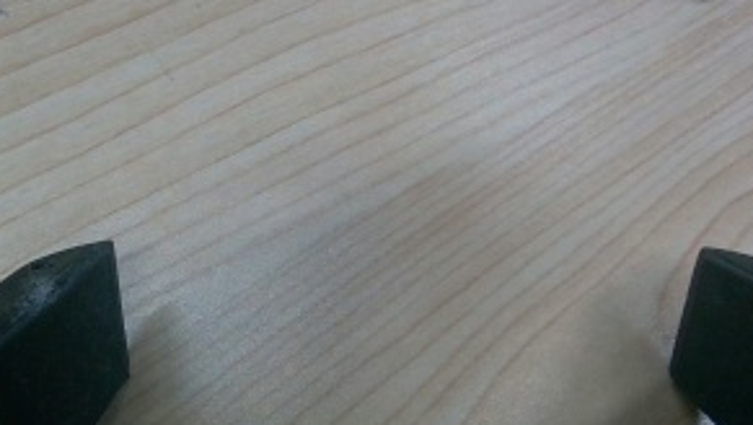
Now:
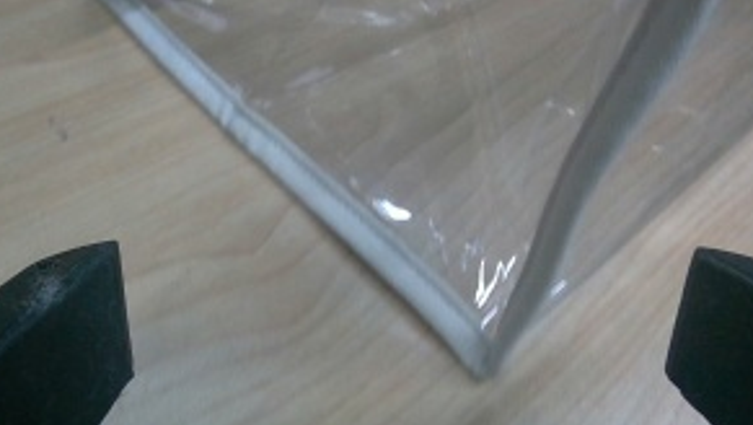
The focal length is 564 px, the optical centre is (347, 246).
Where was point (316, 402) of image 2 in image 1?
[526, 6]
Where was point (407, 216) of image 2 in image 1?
out of view
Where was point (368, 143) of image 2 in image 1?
out of view
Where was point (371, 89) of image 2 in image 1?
out of view
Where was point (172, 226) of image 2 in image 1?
out of view
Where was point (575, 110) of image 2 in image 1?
out of view
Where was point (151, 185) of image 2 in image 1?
out of view
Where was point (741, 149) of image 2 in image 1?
out of view
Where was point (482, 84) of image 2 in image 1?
out of view
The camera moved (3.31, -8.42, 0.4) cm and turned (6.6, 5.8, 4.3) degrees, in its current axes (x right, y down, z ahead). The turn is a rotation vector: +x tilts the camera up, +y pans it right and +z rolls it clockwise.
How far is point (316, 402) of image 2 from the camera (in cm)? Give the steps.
Same point in image 1: (526, 6)
Lens distortion: small
Without the rotation = (526, 6) rotated by (-6.6, -5.8, -4.3) degrees = (444, 75)
Disparity in y = 75 - 402 = -327 px
Pixels from centre = 75 - 246 = -171 px
Depth = (focal length × move down - pixels from centre × move ahead) / disparity = (564 × (-8.42) - (-171) × 0.4) / (-327) = (-4748.88 - (-68.4)) / (-327) = -4680.48 / (-327) = 14.3 cm
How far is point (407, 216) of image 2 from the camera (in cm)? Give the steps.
Same point in image 1: out of view, so can't triangulate
Depth by eye ≈ 17.1 cm
